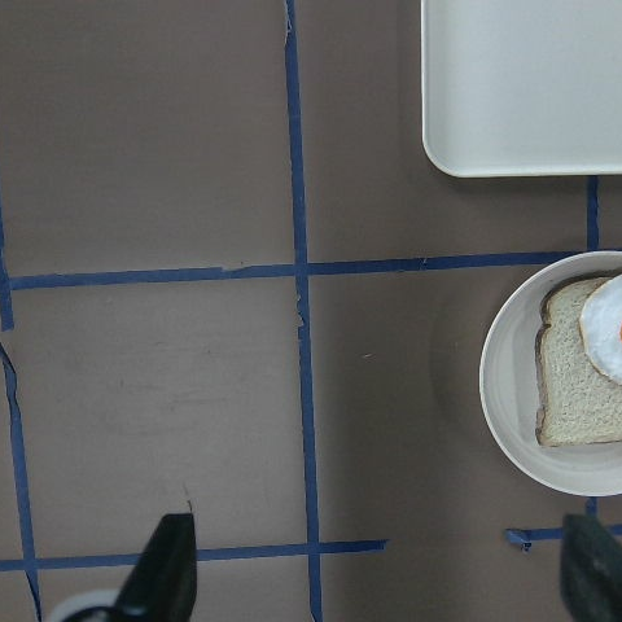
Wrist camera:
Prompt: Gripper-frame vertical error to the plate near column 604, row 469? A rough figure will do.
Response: down: 111 mm

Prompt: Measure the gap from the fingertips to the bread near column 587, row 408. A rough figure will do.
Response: 384 mm

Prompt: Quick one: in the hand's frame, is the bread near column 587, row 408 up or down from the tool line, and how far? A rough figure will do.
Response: down: 57 mm

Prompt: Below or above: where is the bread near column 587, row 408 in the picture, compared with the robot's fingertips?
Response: above

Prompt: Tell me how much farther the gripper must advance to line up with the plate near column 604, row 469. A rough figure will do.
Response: 332 mm

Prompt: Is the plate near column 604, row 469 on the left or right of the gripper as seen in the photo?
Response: right

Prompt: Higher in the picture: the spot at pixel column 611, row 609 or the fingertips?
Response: the fingertips

